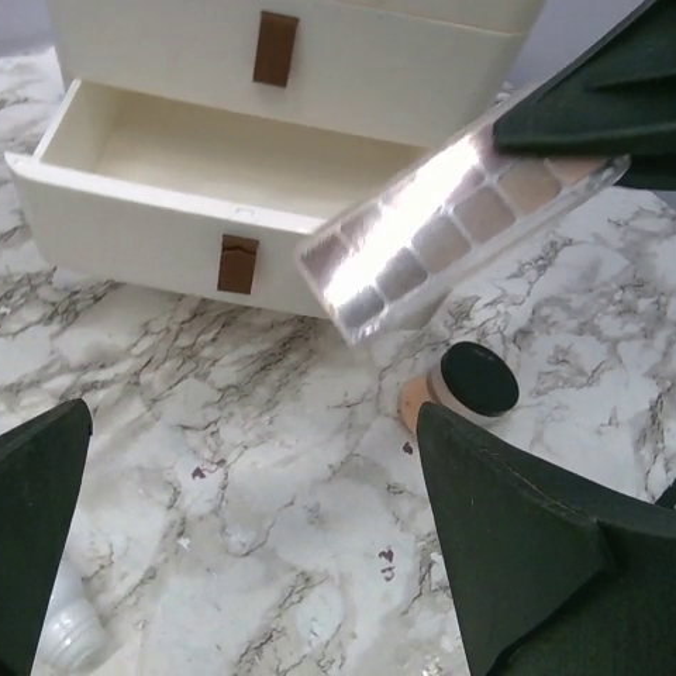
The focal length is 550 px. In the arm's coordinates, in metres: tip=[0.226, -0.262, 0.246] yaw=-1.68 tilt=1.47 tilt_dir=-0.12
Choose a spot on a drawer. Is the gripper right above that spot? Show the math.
Drawer: pixel (137, 186)
Going straight down, the gripper lands at: (210, 584)
Gap right in the picture ≈ -0.059 m
Gap up in the picture ≈ 0.171 m
Picture right, in the arm's axes = (cos(yaw), sin(yaw)) = (cos(-1.68), sin(-1.68)) = (-0.109, -0.994)
Picture up, in the arm's axes = (-sin(yaw), cos(yaw)) = (0.994, -0.109)
Move = gap right * picture right + gap up * picture up = -0.059 * (-0.109, -0.994) + 0.171 * (0.994, -0.109) = (0.176, 0.040) m
New position = tip + move = (0.226, -0.262) + (0.176, 0.040) = (0.402, -0.222) m
Length of the move = sqrt(0.176^2 + 0.040^2) = 0.180 m
Lined up (within 0.02 m)? 0.180 >= 0.02, so no
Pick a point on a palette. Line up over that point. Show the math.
Palette: pixel (383, 264)
Going straight down, the gripper lands at: (210, 584)
Gap right in the picture ≈ 0.053 m
Gap up in the picture ≈ 0.083 m
Picture right, in the arm's axes = (cos(yaw), sin(yaw)) = (cos(-1.68), sin(-1.68)) = (-0.109, -0.994)
Picture up, in the arm's axes = (-sin(yaw), cos(yaw)) = (0.994, -0.109)
Move = gap right * picture right + gap up * picture up = 0.053 * (-0.109, -0.994) + 0.083 * (0.994, -0.109) = (0.077, -0.062) m
New position = tip + move = (0.226, -0.262) + (0.077, -0.062) = (0.303, -0.324) m
Length of the move = sqrt(0.077^2 + (-0.062)^2) = 0.099 m
Lined up already (within 0.02 m)? 0.099 >= 0.02, so no
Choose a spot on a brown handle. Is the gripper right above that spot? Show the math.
Brown handle: pixel (237, 249)
Going straight down, the gripper lands at: (210, 584)
Gap right in the picture ≈ -0.002 m
Gap up in the picture ≈ 0.150 m
Picture right, in the arm's axes = (cos(yaw), sin(yaw)) = (cos(-1.68), sin(-1.68)) = (-0.109, -0.994)
Picture up, in the arm's axes = (-sin(yaw), cos(yaw)) = (0.994, -0.109)
Move = gap right * picture right + gap up * picture up = -0.002 * (-0.109, -0.994) + 0.150 * (0.994, -0.109) = (0.149, -0.014) m
New position = tip + move = (0.226, -0.262) + (0.149, -0.014) = (0.375, -0.276) m
Length of the move = sqrt(0.149^2 + (-0.014)^2) = 0.150 m
Lined up (within 0.02 m)? 0.150 >= 0.02, so no
